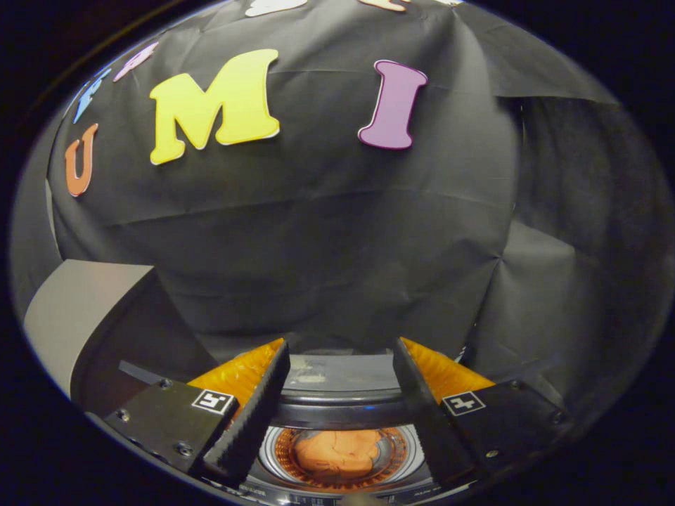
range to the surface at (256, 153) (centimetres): 44.6
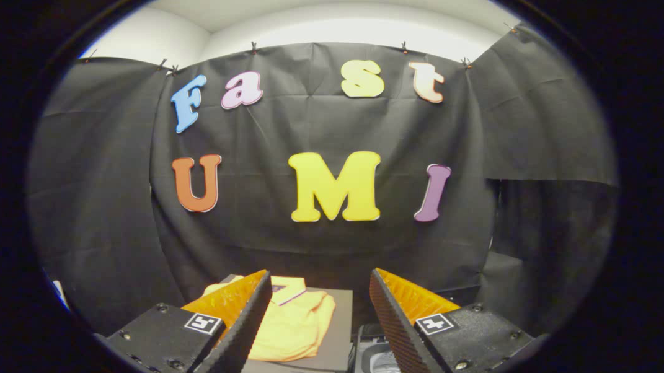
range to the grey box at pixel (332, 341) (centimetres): 27.2
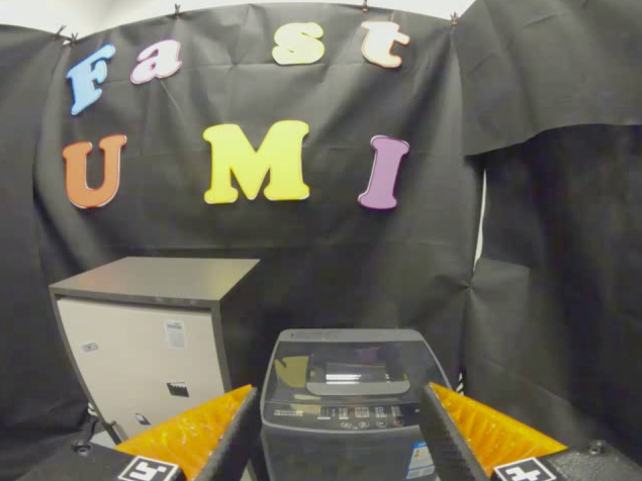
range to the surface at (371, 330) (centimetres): 80.7
